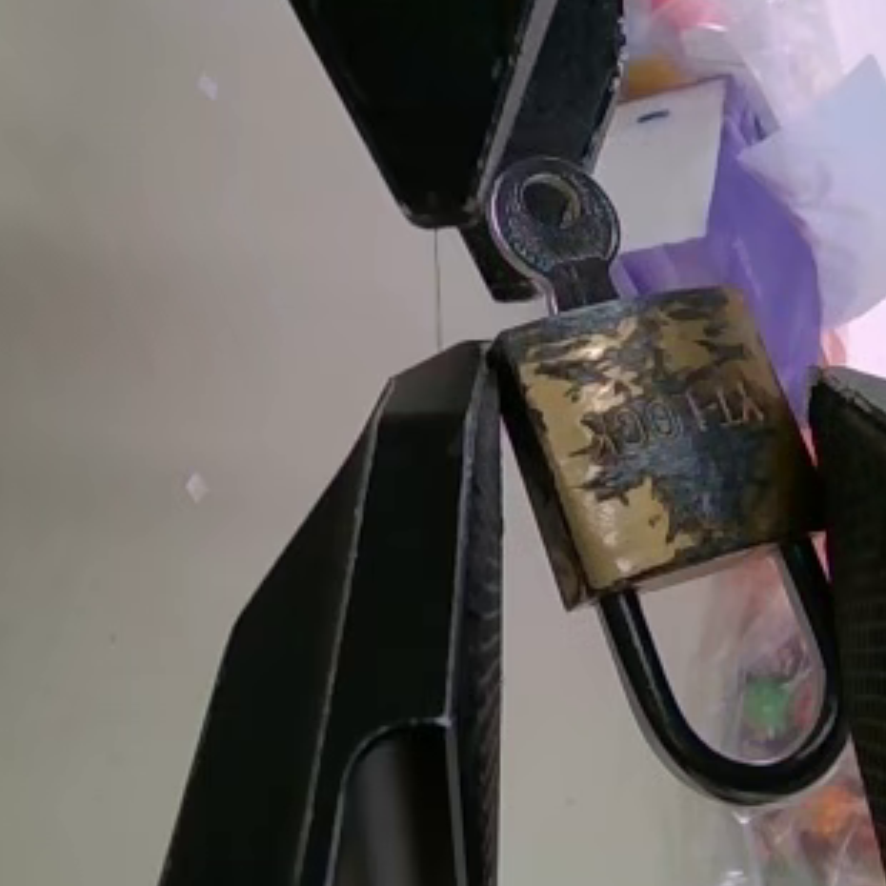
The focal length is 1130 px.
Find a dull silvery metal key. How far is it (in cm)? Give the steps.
Location: (650, 415)
Edges: (568, 165), (772, 799)
Size in the image = sqrt((772 - 568)^2 + (799 - 165)^2) = 666 px
Real size ≈ 5.8 cm
Distance from the camera = focal length * real size / size in the image = 1130 * 5.8 / 666 = 9.8 cm
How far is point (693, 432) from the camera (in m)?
0.10
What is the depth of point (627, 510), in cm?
9.3
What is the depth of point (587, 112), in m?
0.11
